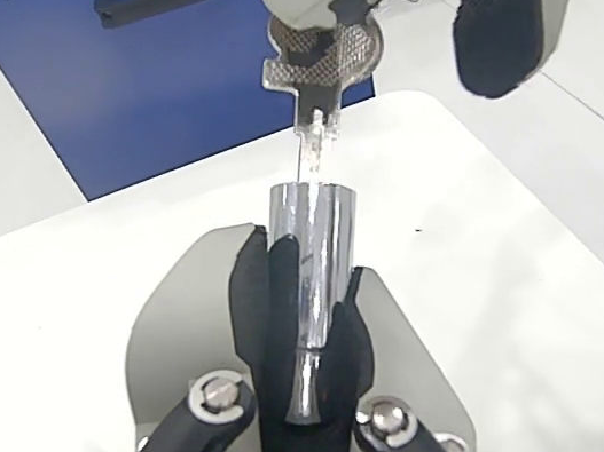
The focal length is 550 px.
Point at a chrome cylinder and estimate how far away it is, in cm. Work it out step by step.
Pixel: (319, 213)
Edges: (301, 422), (313, 184)
Span in pixels = √((313 - 301)² + (422 - 184)²) = 238 px
True span ≈ 5.2 cm
Distance = focal length · true span / span in pixels = 550 · 5.2 / 238 = 12.0 cm
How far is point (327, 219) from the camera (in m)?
0.123
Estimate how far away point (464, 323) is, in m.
0.408
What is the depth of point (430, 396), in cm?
9.5
